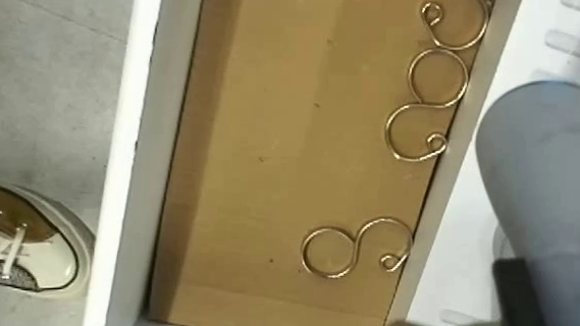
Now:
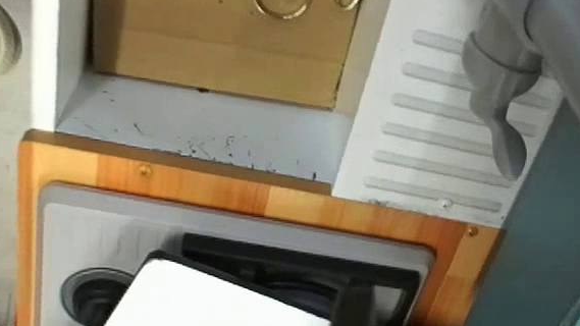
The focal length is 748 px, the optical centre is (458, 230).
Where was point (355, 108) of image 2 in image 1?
out of view
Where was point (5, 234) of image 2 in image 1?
out of view
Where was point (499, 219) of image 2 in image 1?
out of view
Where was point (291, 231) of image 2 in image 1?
out of view
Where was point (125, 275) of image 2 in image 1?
out of view
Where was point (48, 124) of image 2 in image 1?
out of view
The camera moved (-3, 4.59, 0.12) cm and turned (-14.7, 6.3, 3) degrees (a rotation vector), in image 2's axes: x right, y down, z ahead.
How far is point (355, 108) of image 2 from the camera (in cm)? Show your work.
Same point in image 1: out of view, so can't triangulate
Estimated depth ≈ 43.7 cm
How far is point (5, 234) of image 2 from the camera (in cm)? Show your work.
Same point in image 1: out of view, so can't triangulate
Estimated depth ≈ 114.7 cm
